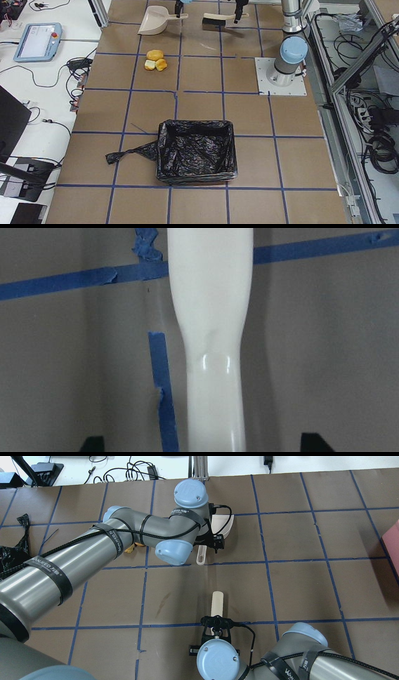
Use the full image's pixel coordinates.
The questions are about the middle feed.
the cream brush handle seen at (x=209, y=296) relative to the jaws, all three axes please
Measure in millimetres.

right: 4 / up: 71 / back: 6

